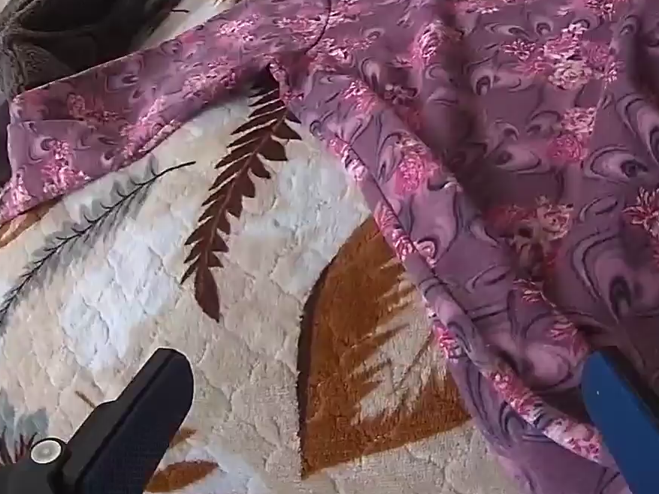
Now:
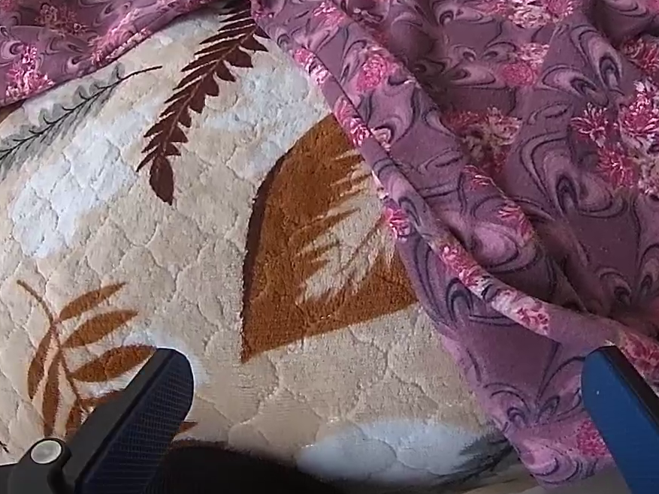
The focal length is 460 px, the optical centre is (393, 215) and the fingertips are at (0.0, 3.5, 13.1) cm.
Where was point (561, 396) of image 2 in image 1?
out of view
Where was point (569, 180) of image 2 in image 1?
[624, 282]
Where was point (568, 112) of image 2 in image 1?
[619, 204]
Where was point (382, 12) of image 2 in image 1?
[415, 85]
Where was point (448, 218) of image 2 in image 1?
[498, 340]
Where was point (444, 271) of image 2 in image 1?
[496, 396]
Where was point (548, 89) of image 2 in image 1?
[597, 178]
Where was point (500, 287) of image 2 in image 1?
[553, 415]
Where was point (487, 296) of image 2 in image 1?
[539, 426]
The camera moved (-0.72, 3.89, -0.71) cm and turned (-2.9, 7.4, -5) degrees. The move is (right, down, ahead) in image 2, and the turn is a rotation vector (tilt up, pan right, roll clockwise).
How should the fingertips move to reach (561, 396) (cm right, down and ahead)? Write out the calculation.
Same point in image 1: out of view, so can't triangulate
Depth: about 14.9 cm
Right of the camera: about 6.1 cm
Down from the camera: about 6.6 cm
From the fingertips = (right, down, depth) - fingertips = (6.1, 6.6, 14.9) - (0.0, 3.5, 13.1) = (6.1, 3.1, 1.8) cm
Is that point where the fingertips would close? no
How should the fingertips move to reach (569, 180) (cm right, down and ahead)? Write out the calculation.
Same point in image 1: (624, 282)
Lens distortion: too large to triangulate
Depth: about 18.0 cm
Right of the camera: about 7.3 cm
Down from the camera: about -1.5 cm
From the fingertips = (right, down, depth) - fingertips = (7.3, -1.5, 18.0) - (0.0, 3.5, 13.1) = (7.3, -5.0, 4.9) cm
Is that point where the fingertips would close? no
